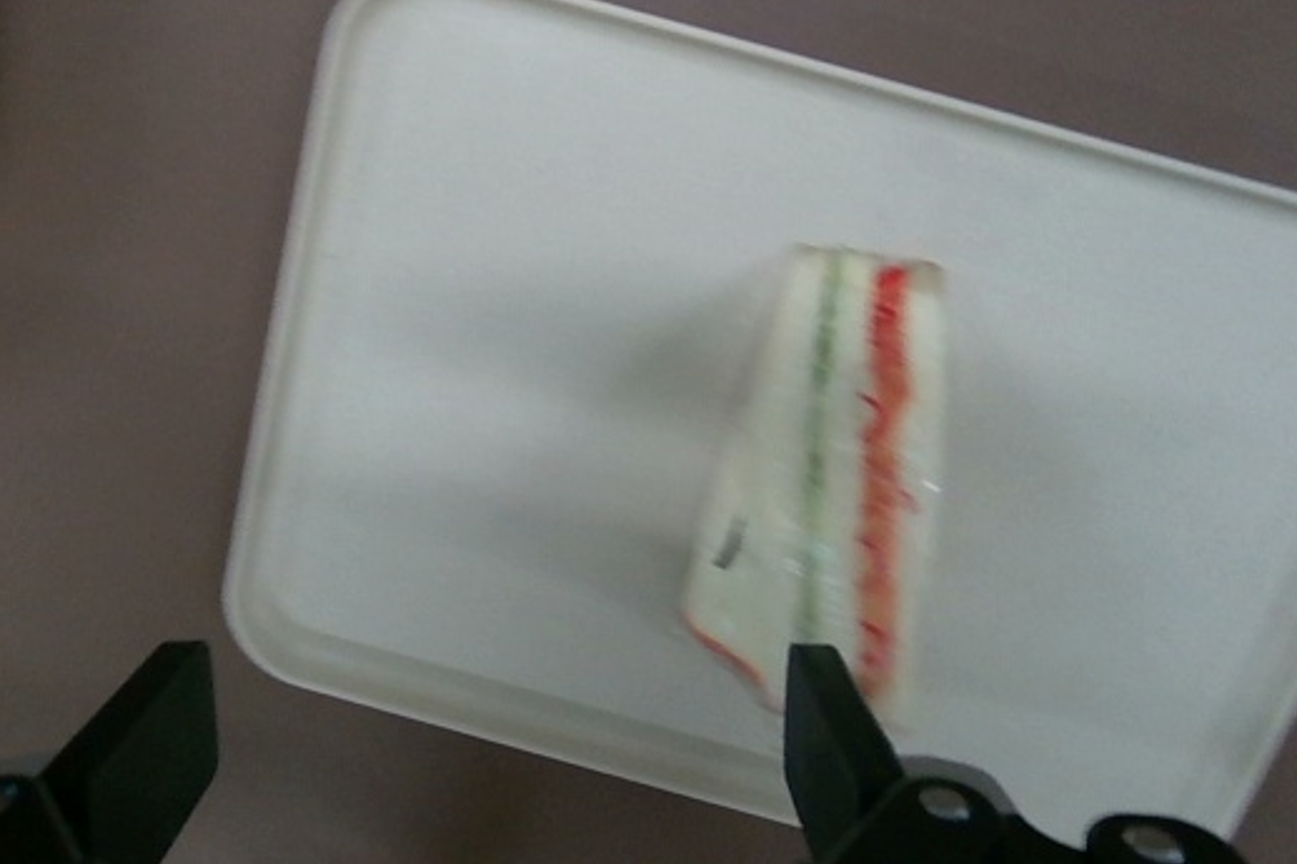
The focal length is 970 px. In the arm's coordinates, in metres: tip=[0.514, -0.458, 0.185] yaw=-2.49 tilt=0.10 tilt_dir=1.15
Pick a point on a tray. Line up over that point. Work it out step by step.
Tray: at (499, 334)
Where the gripper would land: (588, 385)
Offset right in the image ≈ -0.030 m
Offset up in the image ≈ 0.018 m
Image right, in the arm's axes = (cos(yaw), sin(yaw)) = (cos(-2.49), sin(-2.49)) = (-0.795, -0.606)
Image up, in the arm's axes = (-sin(yaw), cos(yaw)) = (0.606, -0.795)
Move = offset right × image right + offset up × image up = -0.030 × (-0.795, -0.606) + 0.018 × (0.606, -0.795) = (0.035, 0.004) m
New position = tip + move = (0.514, -0.458) + (0.035, 0.004) = (0.549, -0.454) m
Length of the move = √(0.035² + 0.004²) = 0.035 m
Lined up before moving (within 0.02 m)? 0.035 ≥ 0.02, so no
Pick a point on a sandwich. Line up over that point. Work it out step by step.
Sandwich: at (837, 482)
Where the gripper would land: (588, 385)
Offset right in the image ≈ 0.077 m
Offset up in the image ≈ -0.015 m
Image right, in the arm's axes = (cos(yaw), sin(yaw)) = (cos(-2.49), sin(-2.49)) = (-0.795, -0.606)
Image up, in the arm's axes = (-sin(yaw), cos(yaw)) = (0.606, -0.795)
Move = offset right × image right + offset up × image up = 0.077 × (-0.795, -0.606) + (-0.015) × (0.606, -0.795) = (-0.070, -0.035) m
New position = tip + move = (0.514, -0.458) + (-0.070, -0.035) = (0.444, -0.493) m
Length of the move = √((-0.070)² + (-0.035)²) = 0.078 m
Lined up before moving (within 0.02 m)? 0.078 ≥ 0.02, so no
